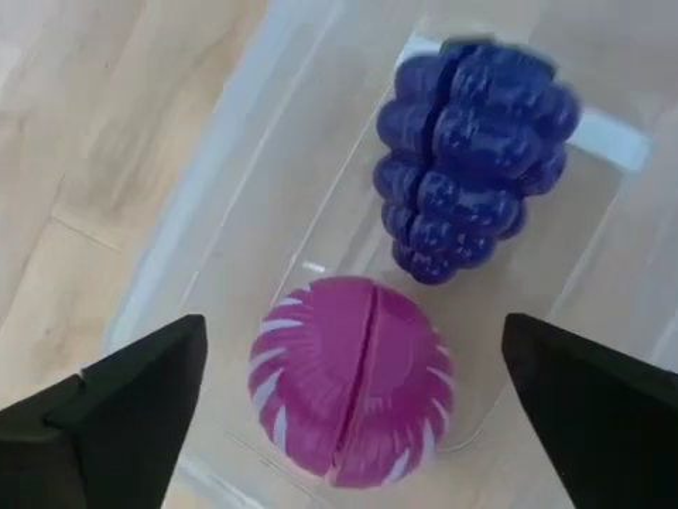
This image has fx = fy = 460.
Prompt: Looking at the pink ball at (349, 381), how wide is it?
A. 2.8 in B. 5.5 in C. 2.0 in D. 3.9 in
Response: C.

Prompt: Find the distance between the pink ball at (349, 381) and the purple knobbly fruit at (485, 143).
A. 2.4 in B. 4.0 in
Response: A.

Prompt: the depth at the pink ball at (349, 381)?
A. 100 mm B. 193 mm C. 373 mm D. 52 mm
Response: A.

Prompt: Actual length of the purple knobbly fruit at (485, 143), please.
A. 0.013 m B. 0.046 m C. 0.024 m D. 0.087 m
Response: C.

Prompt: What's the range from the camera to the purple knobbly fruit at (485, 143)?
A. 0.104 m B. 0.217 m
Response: A.

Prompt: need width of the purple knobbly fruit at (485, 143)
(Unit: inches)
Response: 0.5 in

